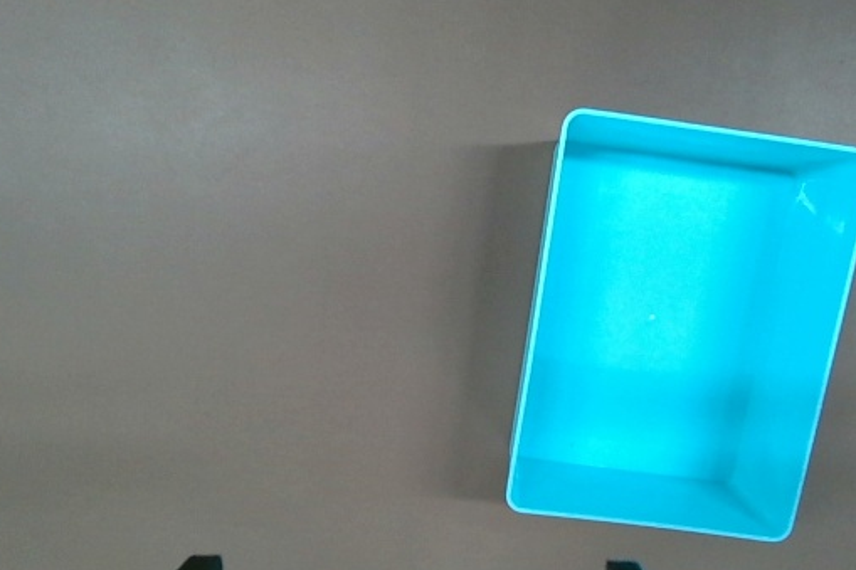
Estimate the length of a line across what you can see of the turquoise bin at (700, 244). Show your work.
Physical span ≈ 25.1 cm
Edges: (533, 306), (833, 351)
Span in pixels = √((833 - 533)² + (351 - 306)²) = 303 px
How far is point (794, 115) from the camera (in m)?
0.581
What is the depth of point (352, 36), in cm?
56.6
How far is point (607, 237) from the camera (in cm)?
60.1
